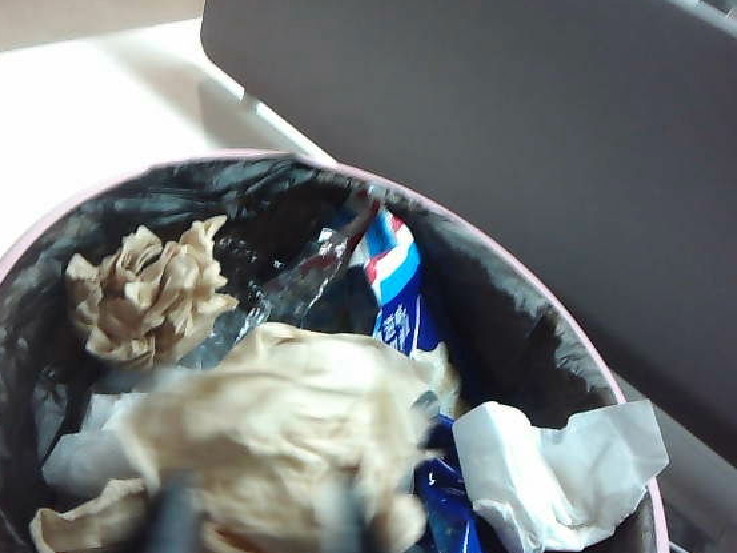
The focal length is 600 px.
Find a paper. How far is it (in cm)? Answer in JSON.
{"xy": [555, 489], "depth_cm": 21.4}
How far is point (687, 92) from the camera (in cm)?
48.1
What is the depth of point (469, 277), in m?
0.283
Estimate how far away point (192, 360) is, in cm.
21.8
